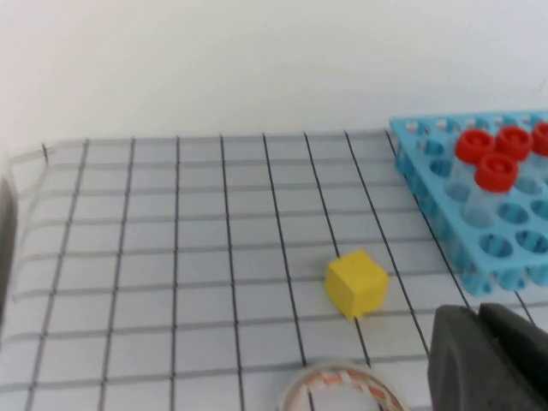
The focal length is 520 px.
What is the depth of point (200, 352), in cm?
41.9
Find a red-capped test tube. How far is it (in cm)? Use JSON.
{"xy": [495, 175], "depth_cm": 46.9}
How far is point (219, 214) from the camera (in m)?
0.545
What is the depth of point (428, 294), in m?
0.477
